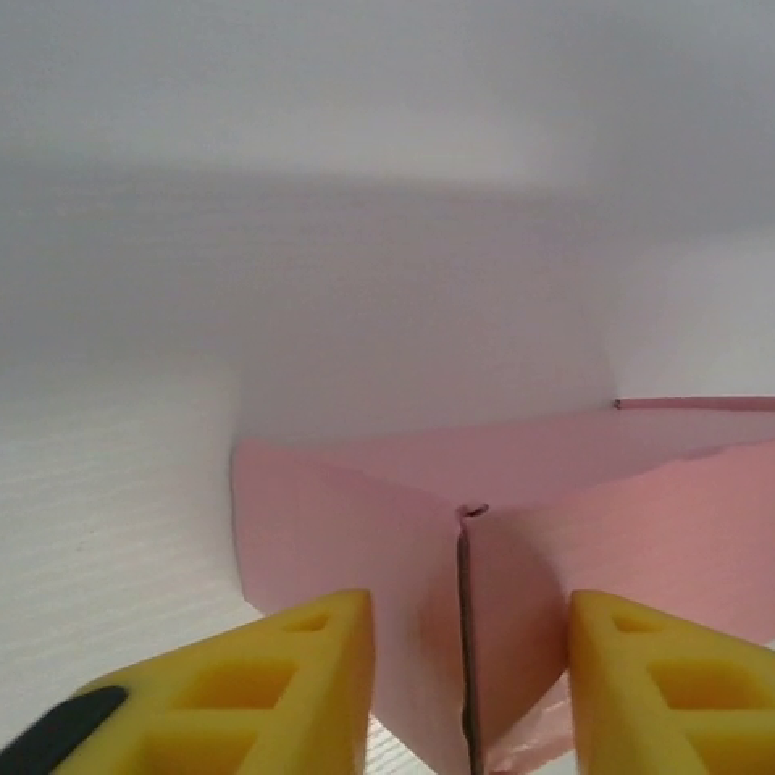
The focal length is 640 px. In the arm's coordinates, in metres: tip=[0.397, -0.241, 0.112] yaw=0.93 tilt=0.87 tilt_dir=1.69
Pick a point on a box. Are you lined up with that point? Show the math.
Box: at (685, 499)
Going straight down, the gripper lands at: (482, 622)
Gap right in the image ~ 0.037 m
Gap up in the image ~ 0.017 m
Image right, in the arm's axes = (cos(yaw), sin(yaw)) = (cos(0.93), sin(0.93)) = (0.598, 0.802)
Image up, in the arm's axes = (-sin(yaw), cos(yaw)) = (-0.802, 0.598)
Move = gap right * image right + gap up * image up = 0.037 * (0.598, 0.802) + 0.017 * (-0.802, 0.598) = (0.008, 0.040) m
Goal = tip + move = (0.397, -0.241) + (0.008, 0.040) = (0.405, -0.201) m
Distance to move = sqrt(0.008**2 + 0.040**2) = 0.041 m
Lined up (within 0.02 m)? 0.041 >= 0.02, so no
